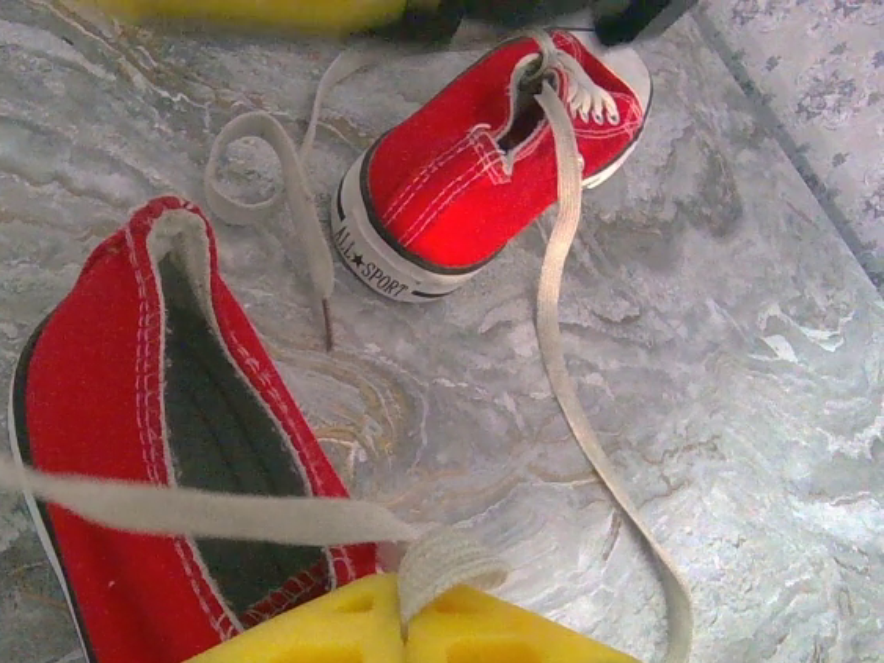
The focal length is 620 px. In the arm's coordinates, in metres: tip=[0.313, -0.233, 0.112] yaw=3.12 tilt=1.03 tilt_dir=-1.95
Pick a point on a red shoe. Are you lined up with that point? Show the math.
Red shoe: at (429, 205)
Where the gripper would land if lowered straight down: (397, 609)
Error right in the image ≈ 0.037 m
Error up in the image ≈ 0.134 m
Image right, in the arm's axes = (cos(yaw), sin(yaw)) = (cos(3.12), sin(3.12)) = (-1.000, 0.022)
Image up, in the arm's axes = (-sin(yaw), cos(yaw)) = (-0.022, -1.000)
Move = error right * image right + error up * image up = 0.037 * (-1.000, 0.022) + 0.134 * (-0.022, -1.000) = (-0.040, -0.133) m
Goal = tip + move = (0.313, -0.233) + (-0.040, -0.133) = (0.273, -0.366) m
Distance to move = sqrt((-0.040)^2 + (-0.133)^2) = 0.139 m
Lined up (within 0.02 m)? 0.139 >= 0.02, so no
